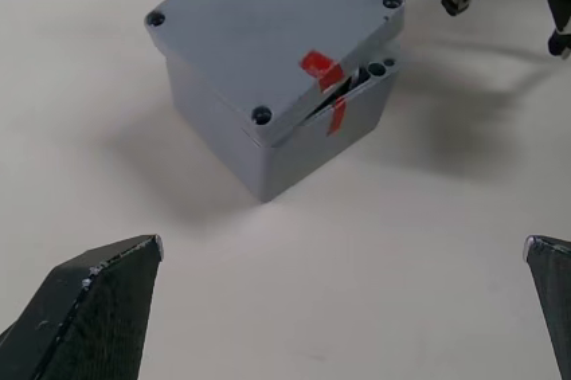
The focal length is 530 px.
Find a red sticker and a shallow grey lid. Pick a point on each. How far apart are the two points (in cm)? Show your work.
Red sticker: at (315, 63), depth: about 18.5 cm
Shallow grey lid: at (261, 20), depth: about 19.2 cm
Difference across the image: about 2.6 cm
Depth difference = 19.2 - 18.5 = 0.7 cm
Straight-line distance = sqrt(difference across the image^2 + depth difference^2) = sqrt(2.6^2 + 0.7^2) = 2.7 cm
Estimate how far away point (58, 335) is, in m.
0.064
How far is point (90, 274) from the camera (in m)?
0.074
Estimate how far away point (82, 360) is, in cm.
6.8
